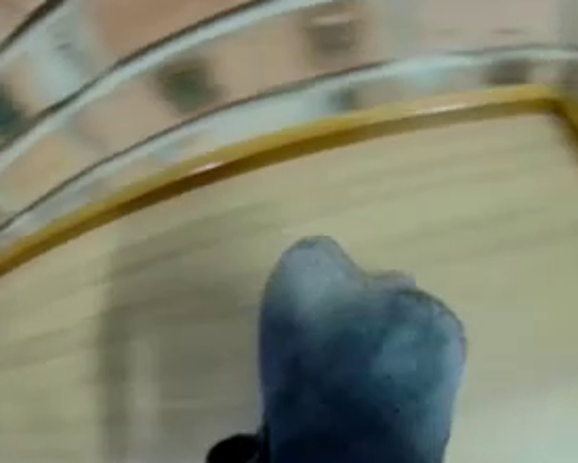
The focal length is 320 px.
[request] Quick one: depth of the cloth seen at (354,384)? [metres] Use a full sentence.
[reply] The cloth seen at (354,384) has a depth from the camera of 0.065m.
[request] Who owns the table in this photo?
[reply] The photo can't show who owns the table.
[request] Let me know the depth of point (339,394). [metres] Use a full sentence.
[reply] The camera sees point (339,394) at a depth of 0.065m.
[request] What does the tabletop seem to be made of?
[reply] It seems to be wood or a wood-look laminate, judging by its pale, grain-like streaks.
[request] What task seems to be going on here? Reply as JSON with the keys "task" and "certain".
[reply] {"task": "possibly handling a soft-looking blue item over a table", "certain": false}
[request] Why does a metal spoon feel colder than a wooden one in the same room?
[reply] Metal conducts heat away from your hand faster than wood does, so it feels colder even at the same temperature.
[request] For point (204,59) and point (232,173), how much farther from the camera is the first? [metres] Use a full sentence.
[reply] Taking point (232,173) as the reference, point (204,59) is farther away by 0.032m.
